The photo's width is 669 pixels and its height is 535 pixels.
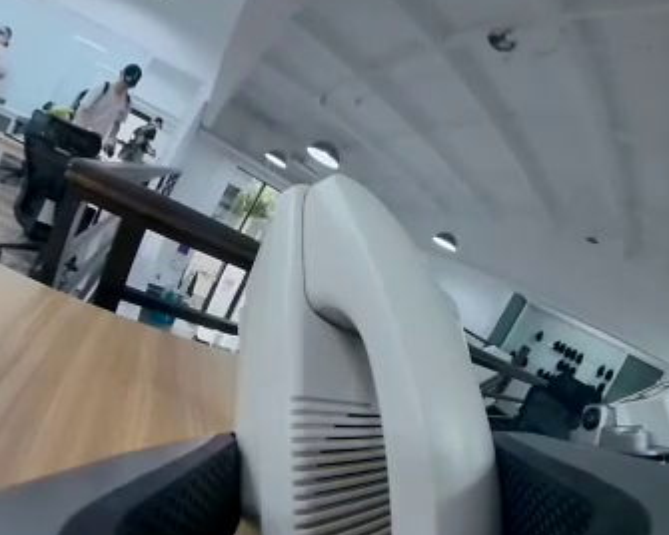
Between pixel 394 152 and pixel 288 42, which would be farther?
pixel 394 152

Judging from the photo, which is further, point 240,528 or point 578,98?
point 578,98

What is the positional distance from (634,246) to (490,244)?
98.60 inches

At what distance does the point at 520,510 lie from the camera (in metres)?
0.055

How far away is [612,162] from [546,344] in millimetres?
3873

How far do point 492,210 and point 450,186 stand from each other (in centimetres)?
90.7

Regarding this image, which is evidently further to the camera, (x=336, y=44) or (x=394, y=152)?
(x=394, y=152)

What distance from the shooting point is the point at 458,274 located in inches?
230.34

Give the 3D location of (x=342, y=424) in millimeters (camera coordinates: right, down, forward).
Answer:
(2, 43, 76)

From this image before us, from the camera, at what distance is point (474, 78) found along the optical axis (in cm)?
281.6

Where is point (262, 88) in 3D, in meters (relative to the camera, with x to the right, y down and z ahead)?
(-1.324, -3.212, 5.050)

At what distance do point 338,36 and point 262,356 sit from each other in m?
4.246

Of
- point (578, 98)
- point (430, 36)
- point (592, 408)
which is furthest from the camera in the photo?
point (430, 36)

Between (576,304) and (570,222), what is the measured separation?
1381mm

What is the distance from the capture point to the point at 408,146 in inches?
186.65

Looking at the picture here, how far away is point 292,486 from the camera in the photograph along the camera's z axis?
6.5cm

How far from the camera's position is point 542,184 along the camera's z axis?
3.663 metres

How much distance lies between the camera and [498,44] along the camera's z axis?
166.6 cm

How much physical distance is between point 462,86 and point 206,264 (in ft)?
18.344

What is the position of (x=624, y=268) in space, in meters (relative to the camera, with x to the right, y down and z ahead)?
(4.559, -0.078, 3.574)

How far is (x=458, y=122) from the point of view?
3.611 meters

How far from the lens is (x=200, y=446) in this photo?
2.89 inches

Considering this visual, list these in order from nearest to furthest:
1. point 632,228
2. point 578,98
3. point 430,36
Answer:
1. point 578,98
2. point 430,36
3. point 632,228
